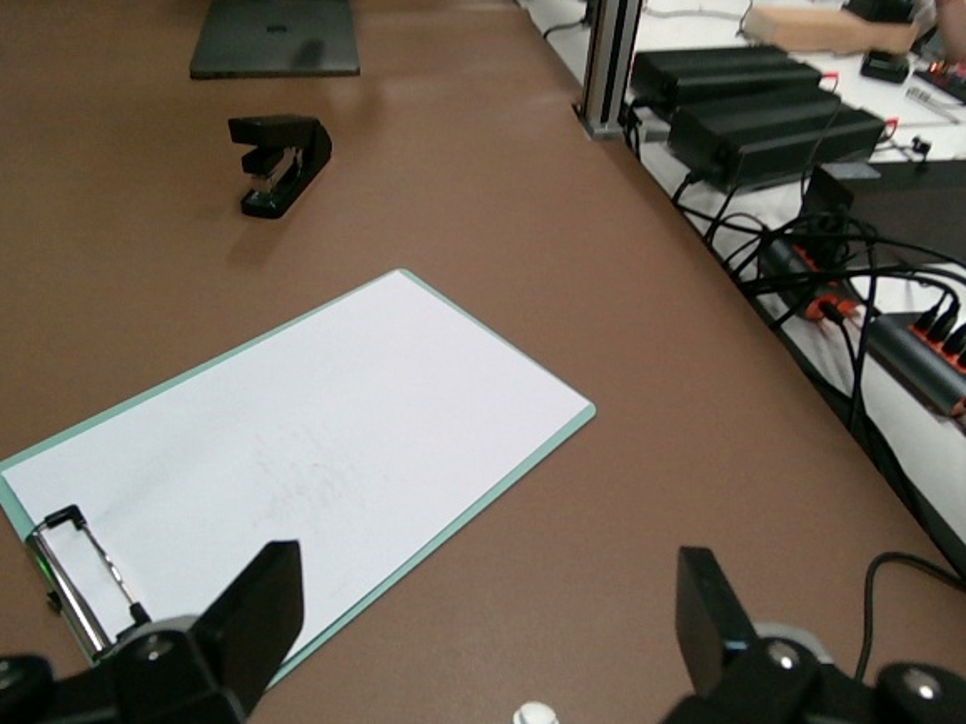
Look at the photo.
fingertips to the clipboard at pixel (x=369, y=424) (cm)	29
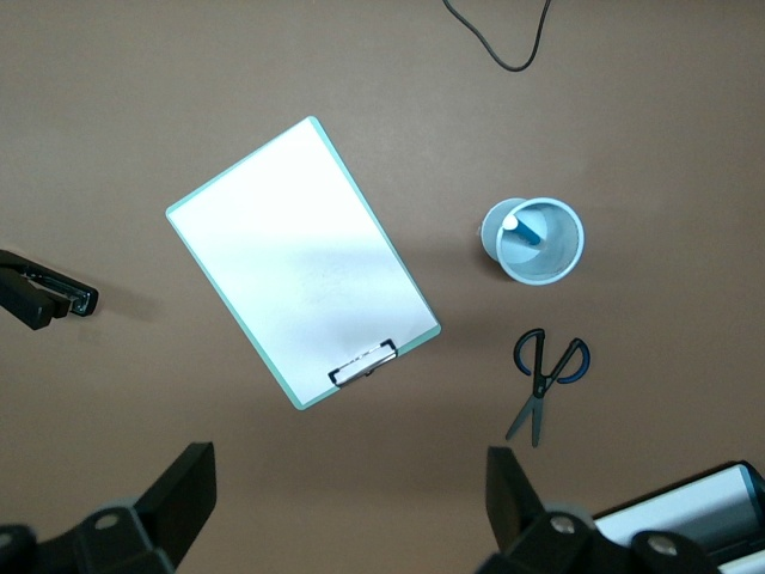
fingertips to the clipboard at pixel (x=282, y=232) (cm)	45
